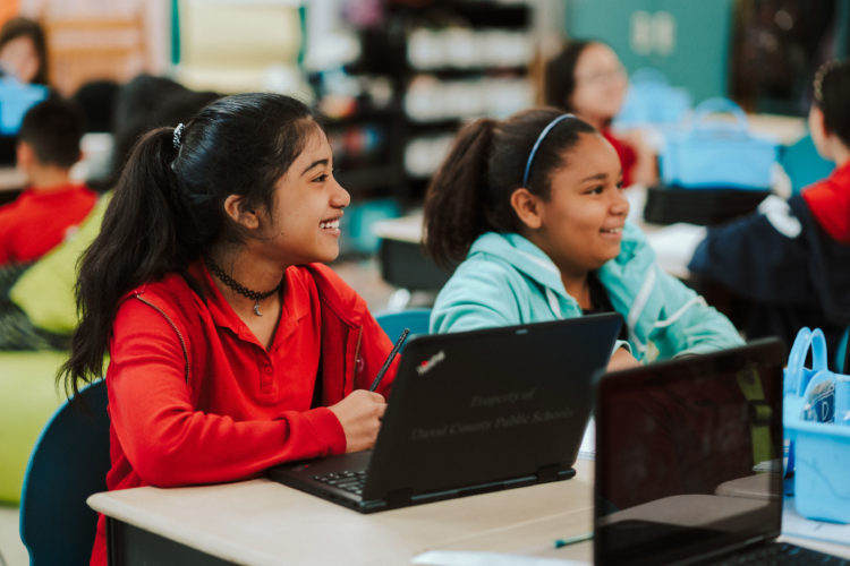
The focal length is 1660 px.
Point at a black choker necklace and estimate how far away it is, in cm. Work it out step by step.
Pixel: (241, 288)
Edges: (206, 266), (266, 298)
Span in pixels = sqrt((266 - 206)^2 + (298 - 266)^2) = 68 px
Physical span: about 8.4 cm
Depth = focal length * physical span / span in pixels = 1660 * 8.4 / 68 = 205.1 cm
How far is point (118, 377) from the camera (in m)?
1.876
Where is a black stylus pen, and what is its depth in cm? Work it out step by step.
Pixel: (390, 359)
Edges: (371, 389), (408, 328)
Span in pixels = sqrt((408 - 371)^2 + (389 - 328)^2) = 71 px
Physical span: about 8.5 cm
Depth = focal length * physical span / span in pixels = 1660 * 8.5 / 71 = 198.7 cm
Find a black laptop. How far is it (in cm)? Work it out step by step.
Pixel: (473, 416)
Edges: (313, 494), (619, 327)
Span in pixels = sqrt((619 - 313)^2 + (494 - 327)^2) = 349 px
Physical span: about 37.1 cm
Depth = focal length * physical span / span in pixels = 1660 * 37.1 / 349 = 176.5 cm
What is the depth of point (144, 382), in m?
1.855
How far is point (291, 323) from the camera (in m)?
2.076
